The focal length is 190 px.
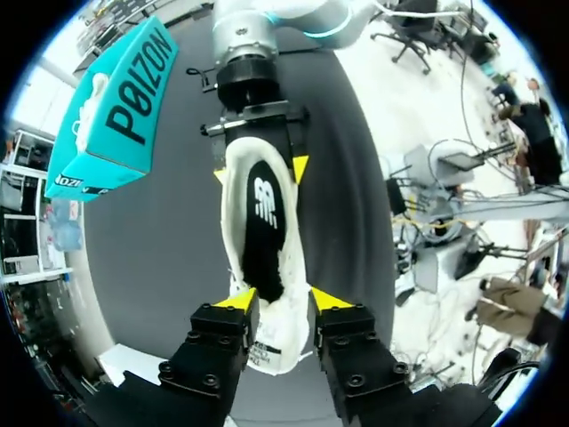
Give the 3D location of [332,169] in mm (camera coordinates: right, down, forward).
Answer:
(72, -73, 269)

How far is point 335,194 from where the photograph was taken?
267mm

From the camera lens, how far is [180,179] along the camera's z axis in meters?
0.28

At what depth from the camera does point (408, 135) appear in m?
1.03

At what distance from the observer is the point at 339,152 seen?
270 mm

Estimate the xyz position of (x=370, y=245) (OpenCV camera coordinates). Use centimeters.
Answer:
(12.9, 4.2, 26.3)

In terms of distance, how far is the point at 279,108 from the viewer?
211mm

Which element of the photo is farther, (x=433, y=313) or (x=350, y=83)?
(x=433, y=313)

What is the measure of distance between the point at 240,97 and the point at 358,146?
194 mm

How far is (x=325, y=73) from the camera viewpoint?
0.912 ft

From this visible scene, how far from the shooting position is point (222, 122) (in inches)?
8.73

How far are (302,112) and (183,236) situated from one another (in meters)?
0.26

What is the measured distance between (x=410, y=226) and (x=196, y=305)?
1034mm

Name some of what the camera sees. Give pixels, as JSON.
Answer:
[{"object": "raised tongue", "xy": [268, 350]}, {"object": "teal shoebox", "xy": [116, 107]}]

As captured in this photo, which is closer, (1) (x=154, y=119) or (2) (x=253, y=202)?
(2) (x=253, y=202)

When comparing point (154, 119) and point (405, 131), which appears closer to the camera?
point (154, 119)

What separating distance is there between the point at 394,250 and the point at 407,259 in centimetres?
77.5

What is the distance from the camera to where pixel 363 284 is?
0.856 feet
